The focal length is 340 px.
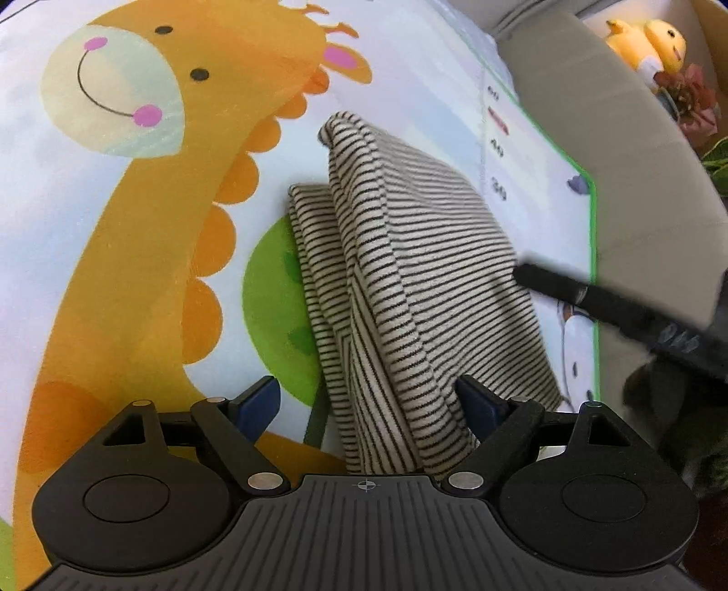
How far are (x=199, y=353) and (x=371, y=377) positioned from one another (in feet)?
0.25

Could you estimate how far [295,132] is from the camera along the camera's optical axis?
20.5cm

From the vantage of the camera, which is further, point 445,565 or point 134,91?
point 134,91

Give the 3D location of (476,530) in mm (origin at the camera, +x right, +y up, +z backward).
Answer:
(19, -40, -47)

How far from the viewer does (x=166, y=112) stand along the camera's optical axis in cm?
15.0

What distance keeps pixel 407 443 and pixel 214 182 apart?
0.16 metres

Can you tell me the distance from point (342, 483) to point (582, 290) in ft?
0.36

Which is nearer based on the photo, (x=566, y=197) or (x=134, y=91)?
(x=134, y=91)

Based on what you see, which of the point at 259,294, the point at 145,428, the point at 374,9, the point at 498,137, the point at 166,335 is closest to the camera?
the point at 145,428

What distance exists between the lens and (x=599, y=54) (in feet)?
1.77

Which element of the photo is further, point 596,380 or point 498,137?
point 498,137

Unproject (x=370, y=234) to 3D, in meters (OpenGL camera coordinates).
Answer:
(0.002, 0.024, -0.123)

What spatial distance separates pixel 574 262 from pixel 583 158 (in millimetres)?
273

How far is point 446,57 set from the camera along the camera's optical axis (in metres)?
0.42

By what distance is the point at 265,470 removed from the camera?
0.07 m

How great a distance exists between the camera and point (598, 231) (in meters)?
0.49

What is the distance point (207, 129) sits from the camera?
0.17 m

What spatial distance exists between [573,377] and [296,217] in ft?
1.26

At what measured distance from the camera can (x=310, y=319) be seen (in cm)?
17.7

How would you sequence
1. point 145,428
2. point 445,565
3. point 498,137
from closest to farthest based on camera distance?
point 445,565 < point 145,428 < point 498,137

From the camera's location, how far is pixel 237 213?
0.17 meters

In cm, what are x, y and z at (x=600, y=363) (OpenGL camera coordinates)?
(36.1, -9.7, -42.6)

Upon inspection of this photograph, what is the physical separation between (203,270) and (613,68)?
3.073 feet
